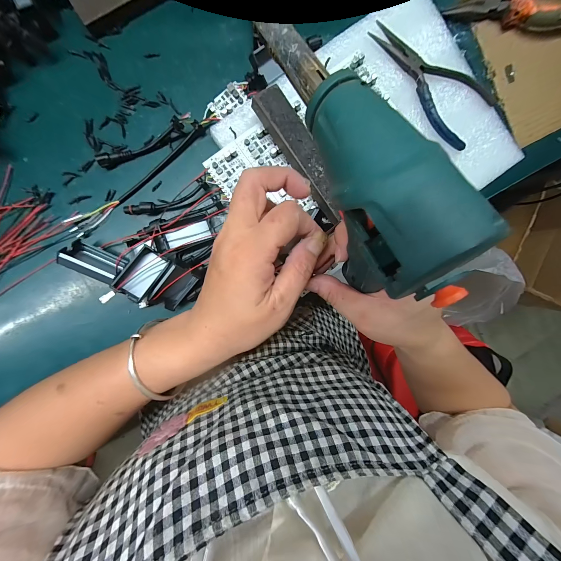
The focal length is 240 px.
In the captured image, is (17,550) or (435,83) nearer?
(17,550)

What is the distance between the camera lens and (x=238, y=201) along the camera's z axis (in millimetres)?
155

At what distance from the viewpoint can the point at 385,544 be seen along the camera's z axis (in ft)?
0.410

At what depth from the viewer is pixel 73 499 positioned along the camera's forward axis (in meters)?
0.191

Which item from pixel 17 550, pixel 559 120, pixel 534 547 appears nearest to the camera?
pixel 534 547

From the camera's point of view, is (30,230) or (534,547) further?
(30,230)

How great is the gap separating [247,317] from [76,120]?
0.279m

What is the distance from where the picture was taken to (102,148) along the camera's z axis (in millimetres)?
250

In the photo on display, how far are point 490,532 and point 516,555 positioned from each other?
0.034ft

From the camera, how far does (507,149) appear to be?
0.268m

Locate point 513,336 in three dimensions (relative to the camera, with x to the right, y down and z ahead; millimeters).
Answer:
(1033, 247, 1067)

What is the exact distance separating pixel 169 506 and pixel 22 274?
0.275m

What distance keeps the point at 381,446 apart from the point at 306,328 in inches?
6.62

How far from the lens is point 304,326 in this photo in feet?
1.063

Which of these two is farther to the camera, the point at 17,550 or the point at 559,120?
the point at 559,120

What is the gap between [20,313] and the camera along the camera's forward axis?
258mm

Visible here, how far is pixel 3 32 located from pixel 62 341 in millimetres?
290

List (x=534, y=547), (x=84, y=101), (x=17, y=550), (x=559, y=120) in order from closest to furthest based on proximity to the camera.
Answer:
1. (x=534, y=547)
2. (x=17, y=550)
3. (x=84, y=101)
4. (x=559, y=120)

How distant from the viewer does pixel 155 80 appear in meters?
0.249

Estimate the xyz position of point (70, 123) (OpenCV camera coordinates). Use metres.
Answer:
(-0.213, -0.160, 0.244)

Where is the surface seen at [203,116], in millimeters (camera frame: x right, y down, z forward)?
(-81, -171, 251)

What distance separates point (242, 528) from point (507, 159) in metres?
0.414

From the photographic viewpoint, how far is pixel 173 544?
123 mm
